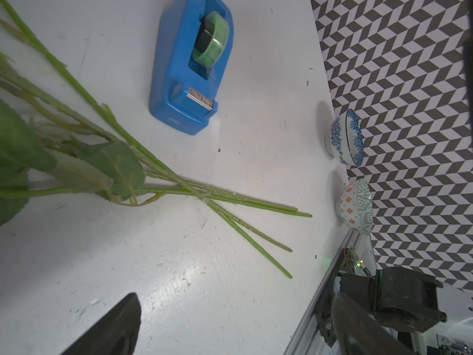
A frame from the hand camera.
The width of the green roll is 0.024 metres.
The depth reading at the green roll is 0.169 metres.
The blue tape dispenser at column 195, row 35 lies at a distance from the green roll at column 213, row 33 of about 0.016 metres.
